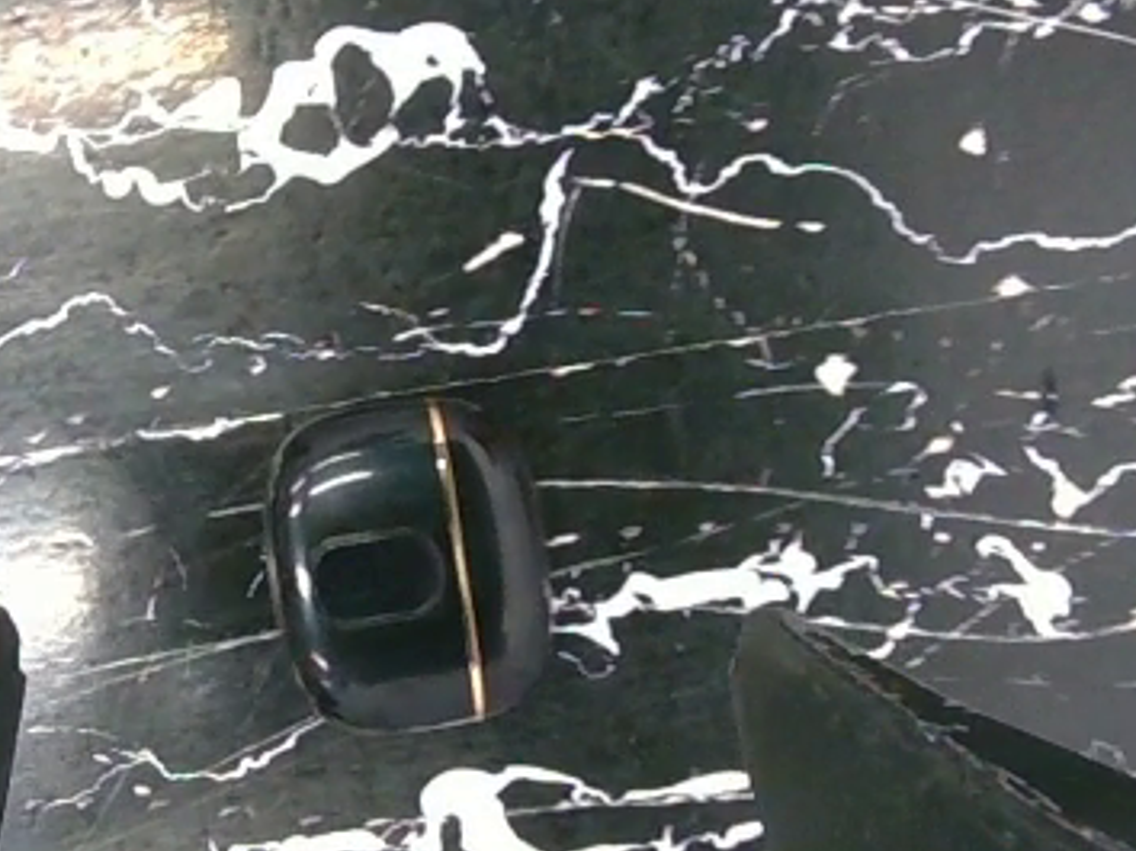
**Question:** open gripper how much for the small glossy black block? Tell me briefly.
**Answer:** That'd be about 4.4cm.

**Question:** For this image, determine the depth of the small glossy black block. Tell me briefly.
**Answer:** Roughly 19.7cm from the viewpoint.

